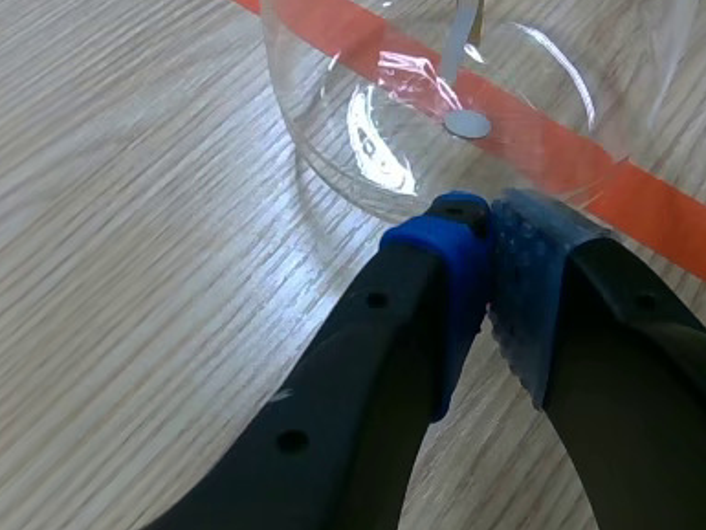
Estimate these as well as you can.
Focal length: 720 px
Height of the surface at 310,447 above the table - 85 mm
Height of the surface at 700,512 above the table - 75 mm
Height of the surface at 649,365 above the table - 76 mm
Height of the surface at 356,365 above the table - 78 mm
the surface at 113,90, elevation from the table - 0 mm
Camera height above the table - 154 mm
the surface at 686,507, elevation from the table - 73 mm
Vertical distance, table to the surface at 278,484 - 88 mm
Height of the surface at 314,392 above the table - 80 mm
